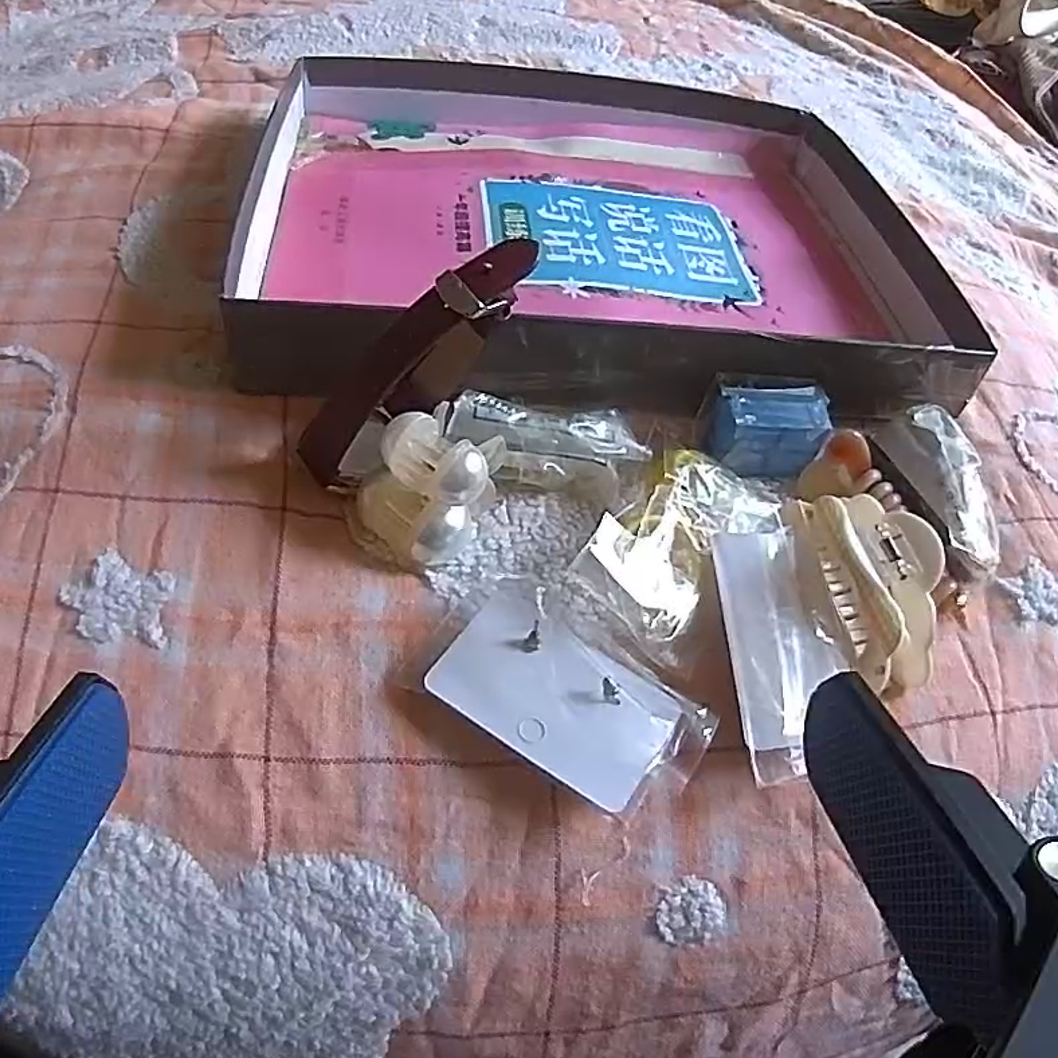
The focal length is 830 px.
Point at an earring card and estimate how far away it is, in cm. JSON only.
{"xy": [563, 705], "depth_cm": 21.4}
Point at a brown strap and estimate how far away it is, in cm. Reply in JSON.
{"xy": [408, 356], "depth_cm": 23.3}
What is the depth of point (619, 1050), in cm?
18.6
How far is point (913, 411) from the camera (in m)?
0.288
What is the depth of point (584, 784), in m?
0.201
